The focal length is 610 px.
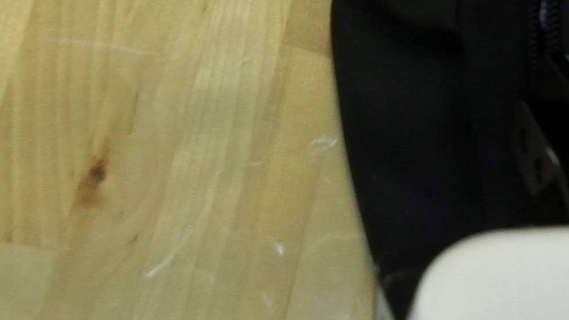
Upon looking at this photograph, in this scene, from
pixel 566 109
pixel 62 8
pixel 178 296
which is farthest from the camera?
pixel 178 296

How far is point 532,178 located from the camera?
13.4 cm

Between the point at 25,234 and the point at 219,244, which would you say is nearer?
the point at 25,234

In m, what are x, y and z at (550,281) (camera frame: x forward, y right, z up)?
(0.074, 0.033, -0.015)

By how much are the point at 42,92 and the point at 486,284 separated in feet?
0.559

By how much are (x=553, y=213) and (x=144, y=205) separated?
0.147m

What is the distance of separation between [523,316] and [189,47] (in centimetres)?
17.2

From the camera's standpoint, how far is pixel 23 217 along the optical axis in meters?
0.207

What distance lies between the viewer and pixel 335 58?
23.9cm

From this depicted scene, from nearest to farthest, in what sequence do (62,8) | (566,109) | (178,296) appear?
(566,109) < (62,8) < (178,296)

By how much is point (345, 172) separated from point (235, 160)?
0.151ft

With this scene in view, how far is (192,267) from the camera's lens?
0.228 meters

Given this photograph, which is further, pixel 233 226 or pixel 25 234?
pixel 233 226

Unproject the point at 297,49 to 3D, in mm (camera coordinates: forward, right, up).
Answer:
(236, 5, 43)

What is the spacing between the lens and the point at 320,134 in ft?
0.793

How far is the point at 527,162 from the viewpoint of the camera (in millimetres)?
139

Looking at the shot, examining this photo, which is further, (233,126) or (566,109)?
(233,126)

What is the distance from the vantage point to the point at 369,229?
247 mm

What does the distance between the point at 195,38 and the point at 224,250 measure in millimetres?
78

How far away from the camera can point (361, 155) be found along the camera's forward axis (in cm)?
24.0

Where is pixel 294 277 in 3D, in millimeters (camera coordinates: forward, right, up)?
(242, 5, -45)

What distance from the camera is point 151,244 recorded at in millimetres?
222
